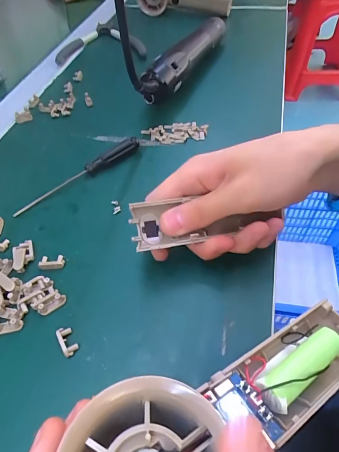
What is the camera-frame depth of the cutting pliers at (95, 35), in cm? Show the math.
Edge pixels: (55, 57), (146, 48)
Real size parallel to the image plane ≈ 14.1 cm
Size in pixels = √((146 − 55)² + (57 − 48)²) = 91 px
Focal length ≈ 300 px
Depth = focal length × real size / size in pixels = 300 × 14.1 / 91 = 46.5 cm
